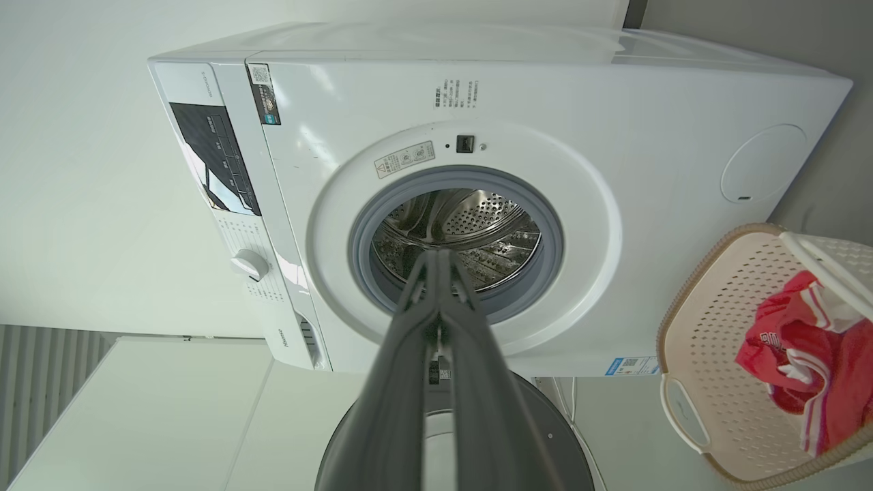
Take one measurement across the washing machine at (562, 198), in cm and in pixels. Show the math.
Physical size ≈ 80.7 cm
Edges: (200, 192), (775, 203)
Size in pixels = √((775 - 200)² + (203 - 192)²) = 575 px
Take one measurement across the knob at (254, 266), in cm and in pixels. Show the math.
Physical size ≈ 5.3 cm
Edges: (234, 256), (266, 272)
Size in pixels = √((266 - 234)² + (272 - 256)²) = 36 px
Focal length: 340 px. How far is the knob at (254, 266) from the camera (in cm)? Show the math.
Distance = focal length · physical size / size in pixels = 340 · 5.3 / 36 = 50.1 cm
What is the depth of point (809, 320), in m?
0.34
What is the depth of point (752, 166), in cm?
42.5
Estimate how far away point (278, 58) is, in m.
0.35
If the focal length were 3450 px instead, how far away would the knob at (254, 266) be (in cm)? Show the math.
Distance = focal length · physical size / size in pixels = 3450 · 5.3 / 36 = 507.9 cm
